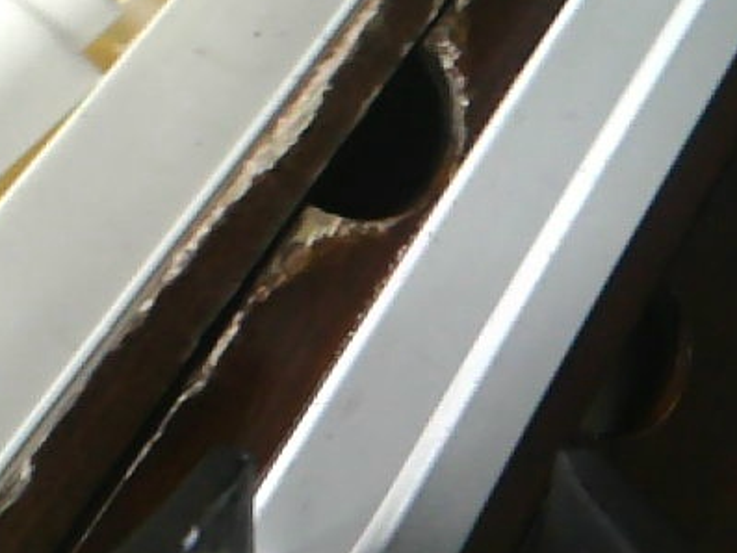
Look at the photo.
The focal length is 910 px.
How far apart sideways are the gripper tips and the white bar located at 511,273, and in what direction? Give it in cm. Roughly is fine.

Right by 2cm

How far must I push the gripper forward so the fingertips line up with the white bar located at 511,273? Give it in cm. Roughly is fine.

7cm

